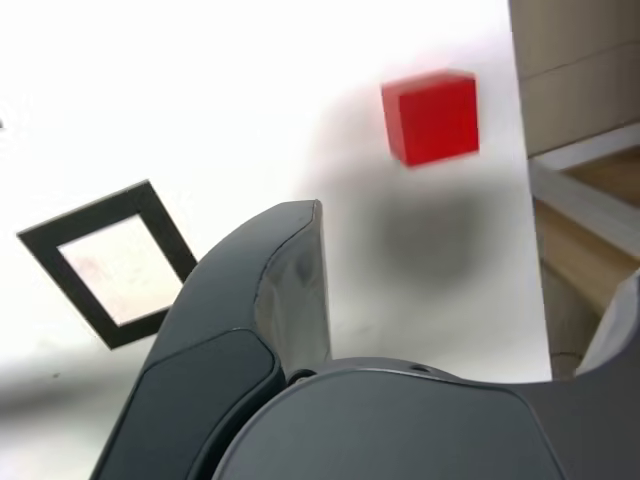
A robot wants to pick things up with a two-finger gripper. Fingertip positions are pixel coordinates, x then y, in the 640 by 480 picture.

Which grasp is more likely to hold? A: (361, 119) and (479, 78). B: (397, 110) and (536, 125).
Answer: A

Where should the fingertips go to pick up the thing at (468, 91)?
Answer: [[347, 109], [492, 117]]

